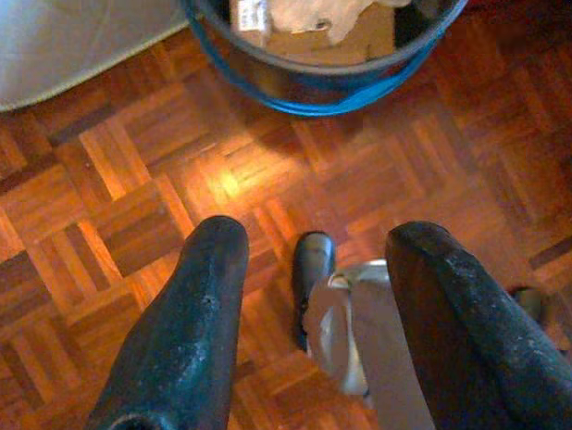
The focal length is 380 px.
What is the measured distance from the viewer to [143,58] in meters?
0.623

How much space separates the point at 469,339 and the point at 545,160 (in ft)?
2.350

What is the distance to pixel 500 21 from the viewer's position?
626 millimetres

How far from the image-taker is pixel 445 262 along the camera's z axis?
7.4 centimetres

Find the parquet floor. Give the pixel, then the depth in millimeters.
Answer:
(132, 180), 636 millimeters

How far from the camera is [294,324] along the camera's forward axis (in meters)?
0.632

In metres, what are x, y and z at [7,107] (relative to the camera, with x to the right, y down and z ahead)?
(-0.467, -0.180, 0.632)

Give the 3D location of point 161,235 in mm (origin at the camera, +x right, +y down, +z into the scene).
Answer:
(-211, 36, 638)

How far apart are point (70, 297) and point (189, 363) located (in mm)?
691

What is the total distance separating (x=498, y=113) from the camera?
24.87 inches

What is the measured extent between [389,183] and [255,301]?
0.986 feet

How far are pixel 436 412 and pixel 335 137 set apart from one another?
583 mm

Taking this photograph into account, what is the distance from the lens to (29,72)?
1.938 feet

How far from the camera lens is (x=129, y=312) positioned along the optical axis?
2.097 feet

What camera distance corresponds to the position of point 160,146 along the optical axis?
2.083ft
